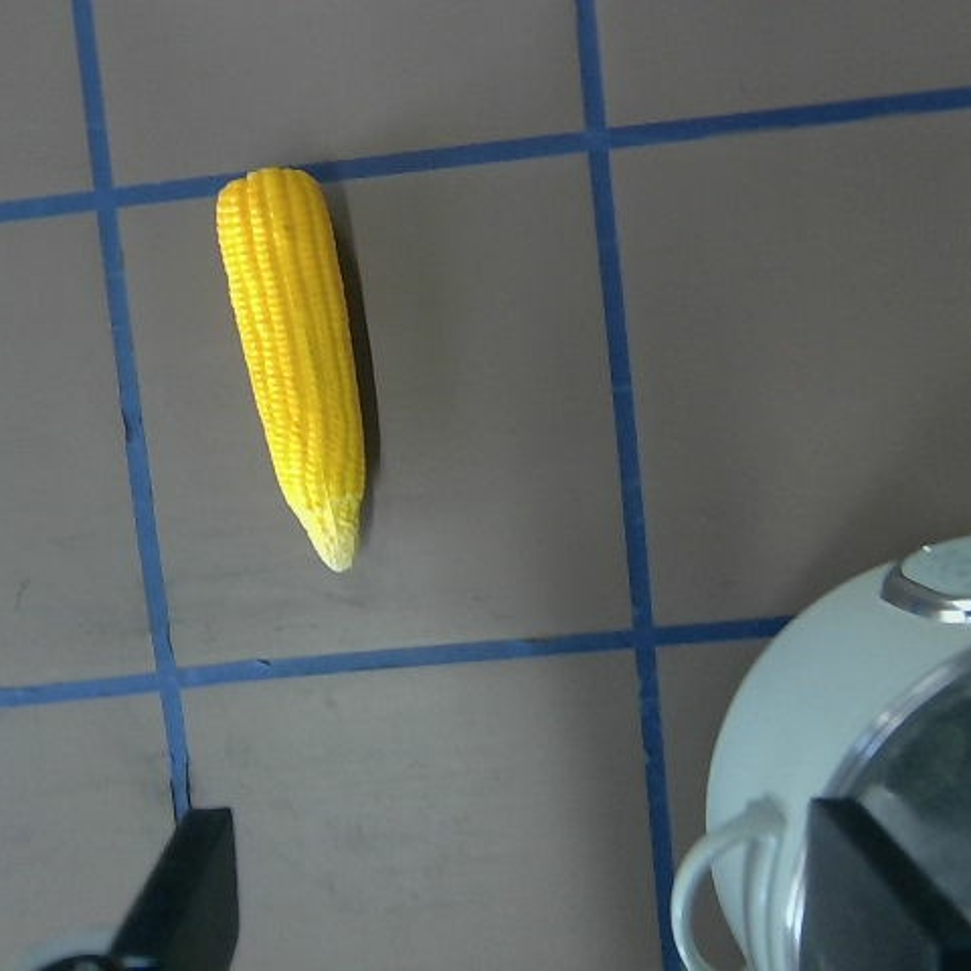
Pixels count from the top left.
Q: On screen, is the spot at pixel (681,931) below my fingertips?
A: Yes.
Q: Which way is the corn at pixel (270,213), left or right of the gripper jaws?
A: The corn at pixel (270,213) is positioned to the gripper's left.
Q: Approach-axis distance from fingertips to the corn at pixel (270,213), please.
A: The approach depth from the fingertips to the corn at pixel (270,213) is about 26.7 cm.
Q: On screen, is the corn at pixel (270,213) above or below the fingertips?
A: The corn at pixel (270,213) appears above the fingertips in the shot.
